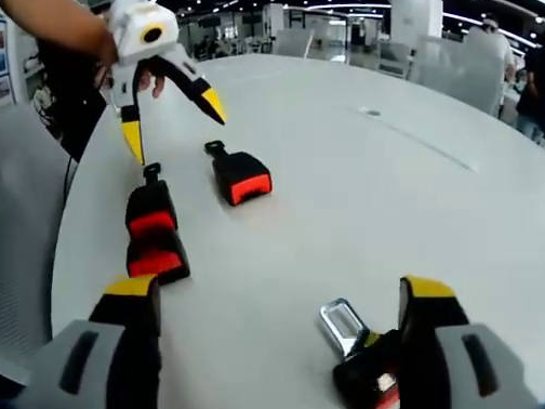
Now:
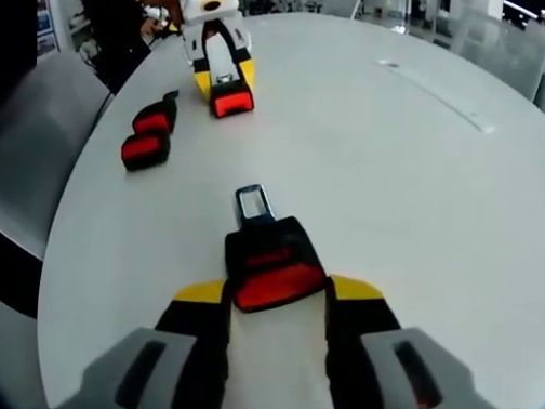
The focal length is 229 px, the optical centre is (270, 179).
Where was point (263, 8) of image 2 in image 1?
[208, 50]
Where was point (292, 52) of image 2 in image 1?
[268, 106]
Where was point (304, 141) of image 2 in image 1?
[338, 226]
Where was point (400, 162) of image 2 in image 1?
[425, 228]
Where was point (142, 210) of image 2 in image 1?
[186, 343]
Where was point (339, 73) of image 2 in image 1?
[328, 130]
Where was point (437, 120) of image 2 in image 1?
[433, 170]
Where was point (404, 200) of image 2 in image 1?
[441, 265]
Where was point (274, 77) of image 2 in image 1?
[265, 142]
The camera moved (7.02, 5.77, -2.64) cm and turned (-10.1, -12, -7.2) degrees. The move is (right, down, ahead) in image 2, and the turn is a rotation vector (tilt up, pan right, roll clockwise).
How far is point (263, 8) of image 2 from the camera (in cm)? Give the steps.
In image 1: (208, 50)
Lens distortion: too large to triangulate
Depth ≈ 478.1 cm
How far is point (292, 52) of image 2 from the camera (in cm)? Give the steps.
In image 1: (268, 106)
Lens distortion: too large to triangulate
Depth ≈ 47.6 cm
